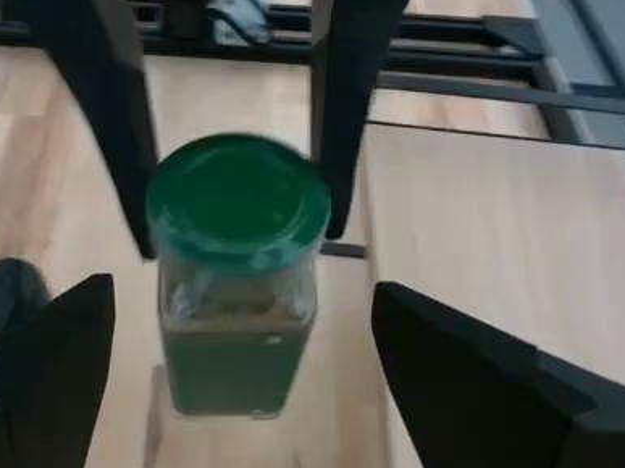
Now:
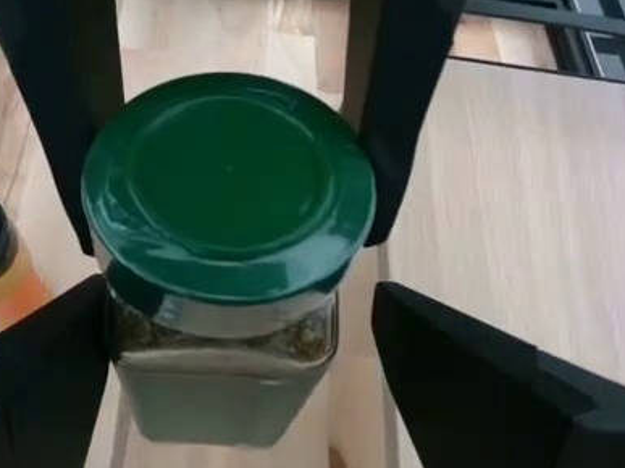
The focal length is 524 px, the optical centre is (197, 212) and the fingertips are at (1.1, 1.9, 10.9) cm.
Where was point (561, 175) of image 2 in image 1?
[533, 227]
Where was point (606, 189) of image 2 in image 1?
[573, 239]
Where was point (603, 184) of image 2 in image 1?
[568, 232]
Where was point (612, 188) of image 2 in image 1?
[579, 237]
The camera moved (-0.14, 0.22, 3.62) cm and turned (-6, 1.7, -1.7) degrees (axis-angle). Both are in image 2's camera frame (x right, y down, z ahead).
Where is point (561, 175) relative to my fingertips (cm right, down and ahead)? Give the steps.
Match in image 1: (533, 227)
Lens distortion: small
Corrected for the turn = (533, 227) rotated by (6, -1.7, 1.7) degrees = (512, 182)
Parallax in x = 512 - 561 = -49 px
Pixels from centre = 512 - 197 = 315 px
Depth = (focal length * move right - pixels from centre * move ahead) / parallax = (524 * (-0.14) - 315 * 3.62) / (-49) = (-73.36 - 1140.3) / (-49) = -1213.66 / (-49) = 24.8 cm
Right of the camera ≈ 17.4 cm
Down from the camera ≈ -1.8 cm
Offset = (right, down, depth) - fingertips = (17.4, -1.8, 24.8) - (1.1, 1.9, 10.9) = (16.3, -3.7, 13.9) cm
Between the fingers? no
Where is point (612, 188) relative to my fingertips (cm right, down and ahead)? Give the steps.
Match in image 1: (579, 237)
Lens distortion: small
Corrected for the turn = (579, 237) rotated by (6, -1.7, 1.7) degrees = (555, 193)
Parallax in x = 555 - 612 = -57 px
Pixels from centre = 555 - 197 = 358 px
Depth = (focal length * move right - pixels from centre * move ahead) / parallax = (524 * (-0.14) - 358 * 3.62) / (-57) = (-73.36 - 1295.96) / (-57) = -1369.32 / (-57) = 24.0 cm
Right of the camera ≈ 19.3 cm
Down from the camera ≈ -1.1 cm
Offset = (right, down, depth) - fingertips = (19.3, -1.1, 24.0) - (1.1, 1.9, 10.9) = (18.2, -3.0, 13.1) cm
Between the fingers? no
